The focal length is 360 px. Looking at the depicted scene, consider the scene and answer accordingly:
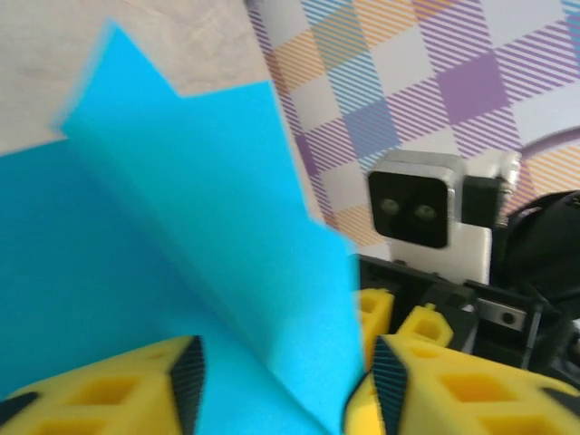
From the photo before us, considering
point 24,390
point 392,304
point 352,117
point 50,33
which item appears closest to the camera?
point 24,390

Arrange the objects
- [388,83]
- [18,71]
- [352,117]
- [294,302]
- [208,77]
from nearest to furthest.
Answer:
[294,302]
[18,71]
[208,77]
[388,83]
[352,117]

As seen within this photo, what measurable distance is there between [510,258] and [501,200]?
0.089 m

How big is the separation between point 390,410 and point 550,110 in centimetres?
62.3

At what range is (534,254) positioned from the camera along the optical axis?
21.1cm

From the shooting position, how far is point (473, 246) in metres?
0.170

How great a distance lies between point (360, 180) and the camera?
70.9 cm

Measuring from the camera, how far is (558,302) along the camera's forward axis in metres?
0.214

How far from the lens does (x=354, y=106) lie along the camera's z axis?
2.202ft

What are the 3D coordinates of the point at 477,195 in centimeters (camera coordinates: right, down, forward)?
(8.4, -1.0, 15.4)

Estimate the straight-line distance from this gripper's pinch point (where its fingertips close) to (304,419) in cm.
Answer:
3.8

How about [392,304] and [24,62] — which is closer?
[392,304]

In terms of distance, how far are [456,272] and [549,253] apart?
0.219 ft

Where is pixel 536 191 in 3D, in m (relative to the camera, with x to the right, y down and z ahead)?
(0.402, -0.043, 0.563)

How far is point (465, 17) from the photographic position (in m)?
0.548

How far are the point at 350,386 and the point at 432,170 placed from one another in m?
0.098

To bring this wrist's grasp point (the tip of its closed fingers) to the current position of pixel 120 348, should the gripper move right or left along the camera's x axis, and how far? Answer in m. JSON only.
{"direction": "left", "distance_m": 0.042}

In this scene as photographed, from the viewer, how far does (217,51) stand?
1.775ft

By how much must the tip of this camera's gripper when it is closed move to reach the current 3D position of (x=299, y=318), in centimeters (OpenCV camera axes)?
(0.4, -0.5, 1.5)

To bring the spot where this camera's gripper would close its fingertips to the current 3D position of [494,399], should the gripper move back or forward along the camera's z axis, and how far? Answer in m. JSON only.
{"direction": "back", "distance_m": 0.028}

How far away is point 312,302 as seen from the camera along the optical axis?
0.360ft

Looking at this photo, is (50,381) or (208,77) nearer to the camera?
(50,381)

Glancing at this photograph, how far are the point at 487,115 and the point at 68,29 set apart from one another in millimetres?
588

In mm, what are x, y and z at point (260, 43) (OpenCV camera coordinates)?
(-50, -359, 722)

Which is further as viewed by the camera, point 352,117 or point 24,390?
point 352,117

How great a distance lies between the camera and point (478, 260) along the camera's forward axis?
6.88 inches

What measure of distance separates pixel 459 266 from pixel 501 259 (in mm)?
62
